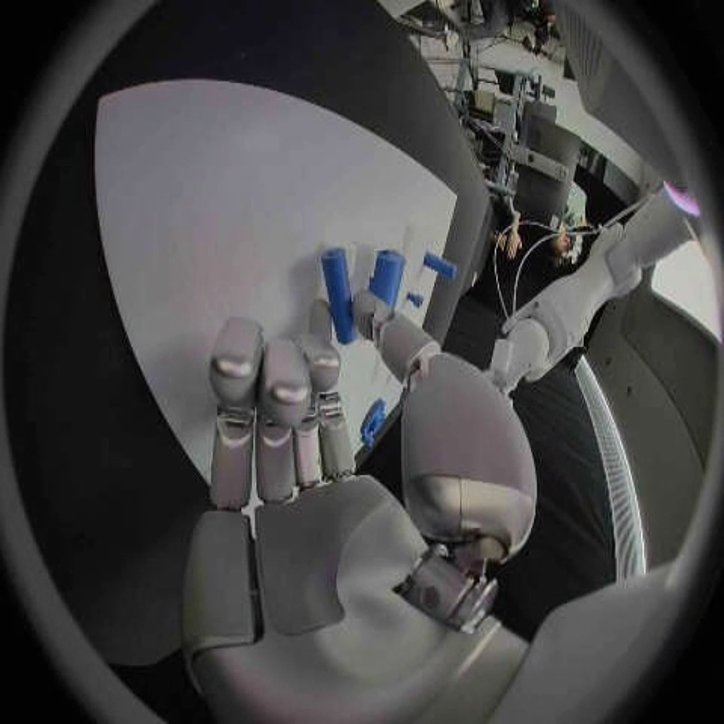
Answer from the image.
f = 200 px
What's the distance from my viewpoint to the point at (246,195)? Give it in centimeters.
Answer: Around 7.4 cm
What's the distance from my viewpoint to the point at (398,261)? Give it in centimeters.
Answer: Around 14.6 cm
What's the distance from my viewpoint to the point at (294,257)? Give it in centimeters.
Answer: Around 11.1 cm
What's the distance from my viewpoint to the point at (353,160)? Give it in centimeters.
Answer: Around 10.9 cm
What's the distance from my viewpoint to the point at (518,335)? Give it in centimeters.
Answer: Around 29.4 cm
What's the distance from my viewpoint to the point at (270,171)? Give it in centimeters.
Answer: Around 7.7 cm
